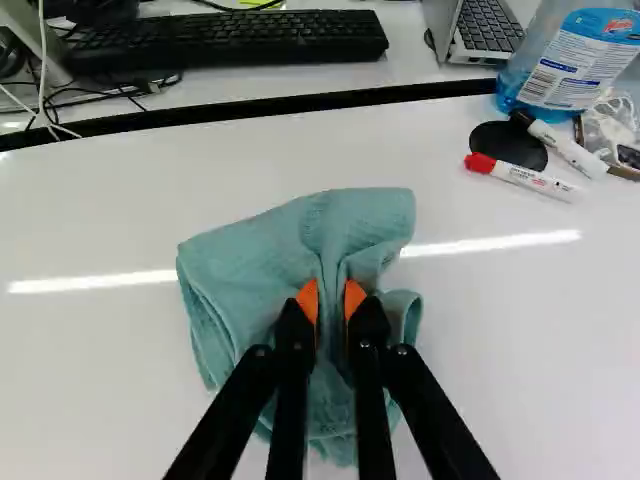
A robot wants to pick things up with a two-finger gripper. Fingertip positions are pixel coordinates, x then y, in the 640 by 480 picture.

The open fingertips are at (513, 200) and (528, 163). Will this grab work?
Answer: Yes

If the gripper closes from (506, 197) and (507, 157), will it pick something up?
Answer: Yes

